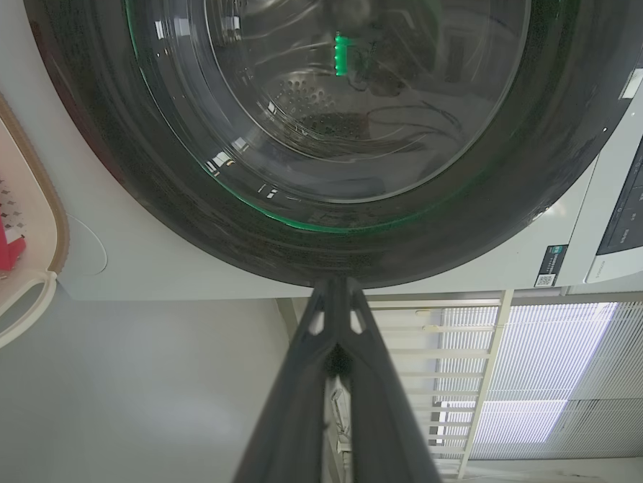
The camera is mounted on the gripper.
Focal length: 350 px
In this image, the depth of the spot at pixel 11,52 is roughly 34.4 cm.
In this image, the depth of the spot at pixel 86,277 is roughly 49.9 cm.
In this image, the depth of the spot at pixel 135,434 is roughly 76.0 cm.
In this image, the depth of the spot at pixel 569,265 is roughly 39.2 cm.
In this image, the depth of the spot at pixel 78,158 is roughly 40.6 cm.
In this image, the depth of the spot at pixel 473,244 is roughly 36.9 cm.
